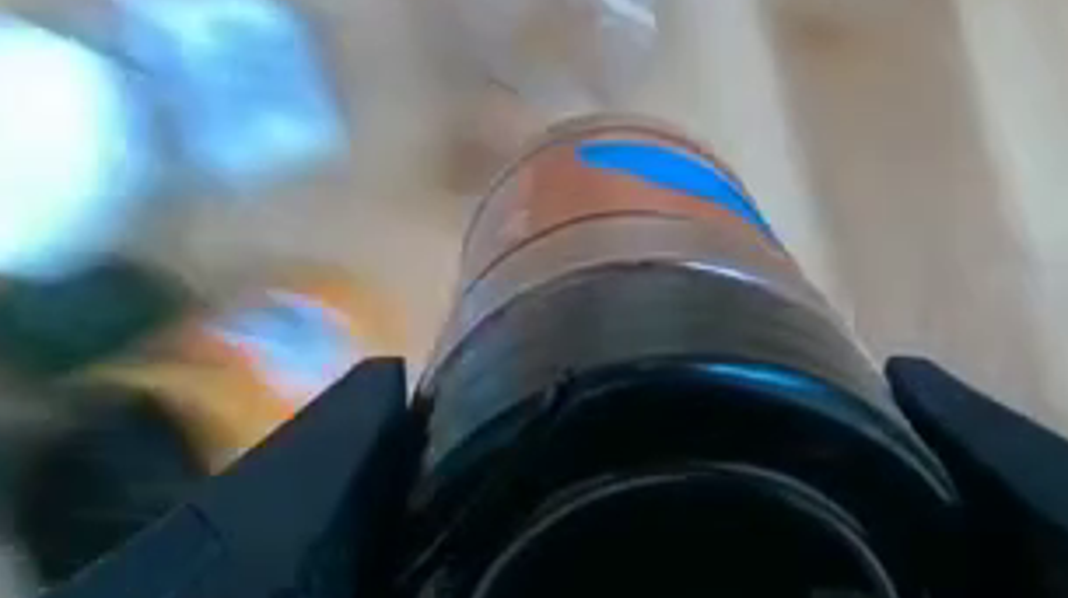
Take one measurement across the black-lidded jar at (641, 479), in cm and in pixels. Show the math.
Physical size ≈ 3.5 cm
Opposite edges: (421, 479), (947, 479)
Apparent size = 947 - 421 = 526 px
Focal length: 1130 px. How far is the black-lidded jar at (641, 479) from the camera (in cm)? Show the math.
Depth = focal length · physical size / apparent size = 1130 · 3.5 / 526 = 7.5 cm
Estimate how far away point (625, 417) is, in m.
0.073
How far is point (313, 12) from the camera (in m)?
0.294
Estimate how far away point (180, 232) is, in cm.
31.6
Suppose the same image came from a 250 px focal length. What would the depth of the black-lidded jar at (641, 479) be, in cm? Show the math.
Depth = focal length · physical size / apparent size = 250 · 3.5 / 526 = 1.7 cm
